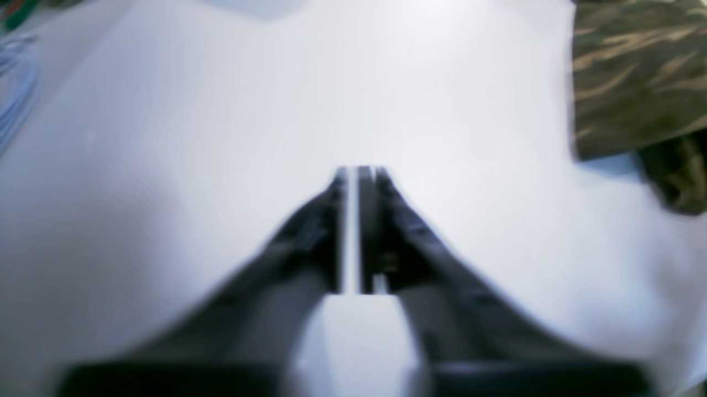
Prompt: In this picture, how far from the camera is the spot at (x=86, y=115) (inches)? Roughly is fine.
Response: I'd say 11 in.

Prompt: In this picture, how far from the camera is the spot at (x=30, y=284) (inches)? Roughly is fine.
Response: I'd say 9 in.

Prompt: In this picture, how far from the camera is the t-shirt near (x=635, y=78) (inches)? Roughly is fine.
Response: I'd say 10 in.

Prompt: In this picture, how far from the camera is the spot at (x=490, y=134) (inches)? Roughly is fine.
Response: I'd say 10 in.

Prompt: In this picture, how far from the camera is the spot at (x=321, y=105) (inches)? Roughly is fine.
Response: I'd say 11 in.

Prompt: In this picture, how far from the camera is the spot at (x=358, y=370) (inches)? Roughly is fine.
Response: I'd say 8 in.

